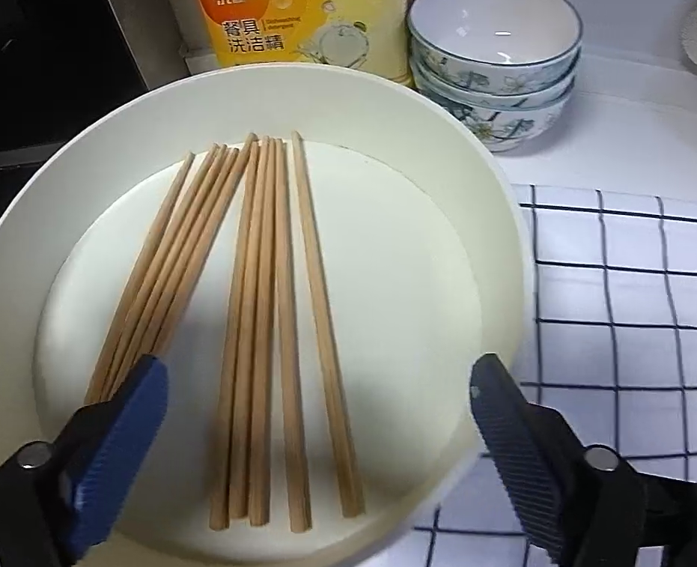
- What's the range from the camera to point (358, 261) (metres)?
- It's 0.248 m away.
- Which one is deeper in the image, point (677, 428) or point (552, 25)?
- Point (552, 25).
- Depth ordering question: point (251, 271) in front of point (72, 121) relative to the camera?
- yes
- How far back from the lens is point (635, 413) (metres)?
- 0.209 m.
